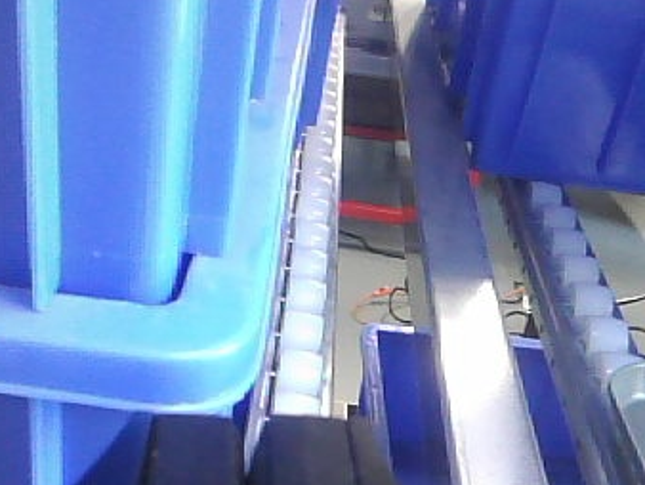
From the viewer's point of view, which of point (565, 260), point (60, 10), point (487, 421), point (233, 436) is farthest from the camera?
point (565, 260)

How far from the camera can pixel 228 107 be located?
0.725 feet

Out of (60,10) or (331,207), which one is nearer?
(60,10)

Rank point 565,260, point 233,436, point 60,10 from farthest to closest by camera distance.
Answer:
point 565,260
point 60,10
point 233,436

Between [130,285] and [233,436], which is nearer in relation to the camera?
[233,436]

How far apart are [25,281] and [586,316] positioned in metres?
0.403

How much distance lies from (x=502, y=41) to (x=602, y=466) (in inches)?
11.85

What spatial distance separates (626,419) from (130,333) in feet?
1.079

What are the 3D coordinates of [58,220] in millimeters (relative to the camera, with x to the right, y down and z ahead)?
(-55, -5, 195)

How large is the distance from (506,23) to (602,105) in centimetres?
8.9

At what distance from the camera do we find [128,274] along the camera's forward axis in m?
0.204

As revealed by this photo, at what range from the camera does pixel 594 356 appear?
508mm

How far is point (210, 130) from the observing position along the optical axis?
22.0cm

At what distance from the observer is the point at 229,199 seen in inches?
8.90

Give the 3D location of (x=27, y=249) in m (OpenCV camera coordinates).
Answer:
(-0.062, 0.001, 0.196)

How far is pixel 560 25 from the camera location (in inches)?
24.84

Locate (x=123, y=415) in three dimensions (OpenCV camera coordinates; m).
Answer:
(-0.044, 0.038, 0.204)

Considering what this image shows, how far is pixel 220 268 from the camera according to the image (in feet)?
0.715

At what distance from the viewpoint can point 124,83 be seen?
0.608 ft

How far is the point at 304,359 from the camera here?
0.484m

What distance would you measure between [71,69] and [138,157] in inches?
0.85

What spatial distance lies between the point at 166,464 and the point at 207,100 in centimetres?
13.3

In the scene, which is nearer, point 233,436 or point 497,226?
point 233,436
